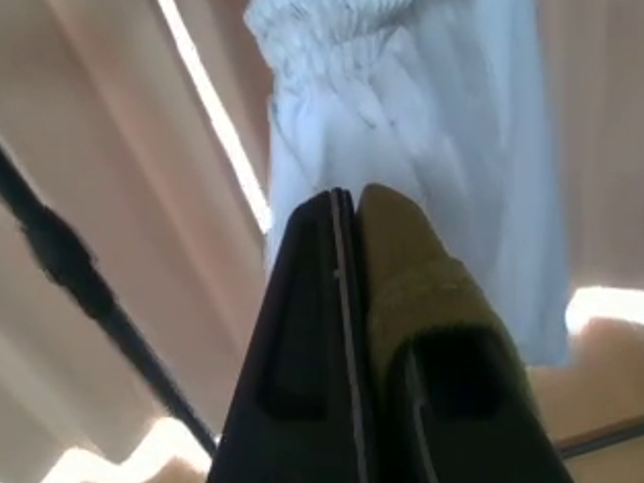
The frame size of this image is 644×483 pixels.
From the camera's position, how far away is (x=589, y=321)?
113.7cm

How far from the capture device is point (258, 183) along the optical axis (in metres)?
0.80

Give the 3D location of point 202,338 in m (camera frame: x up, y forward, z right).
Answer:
(-0.142, 0.983, -0.177)

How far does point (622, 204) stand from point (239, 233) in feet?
1.76

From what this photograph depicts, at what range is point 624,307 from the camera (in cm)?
112.5

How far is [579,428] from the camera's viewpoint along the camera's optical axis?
1082 mm

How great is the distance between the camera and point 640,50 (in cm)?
76.8

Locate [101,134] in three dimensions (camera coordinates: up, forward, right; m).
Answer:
(0.113, 0.697, -0.232)

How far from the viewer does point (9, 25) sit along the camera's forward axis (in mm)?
598

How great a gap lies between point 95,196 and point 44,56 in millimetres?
183

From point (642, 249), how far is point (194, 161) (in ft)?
2.29

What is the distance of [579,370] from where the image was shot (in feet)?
3.77

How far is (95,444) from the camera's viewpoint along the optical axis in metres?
1.14

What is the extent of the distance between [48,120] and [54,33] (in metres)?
0.10

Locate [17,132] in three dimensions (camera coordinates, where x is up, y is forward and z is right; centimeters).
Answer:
(11.4, 68.5, -31.8)

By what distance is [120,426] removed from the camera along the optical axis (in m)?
1.12

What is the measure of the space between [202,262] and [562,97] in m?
0.49
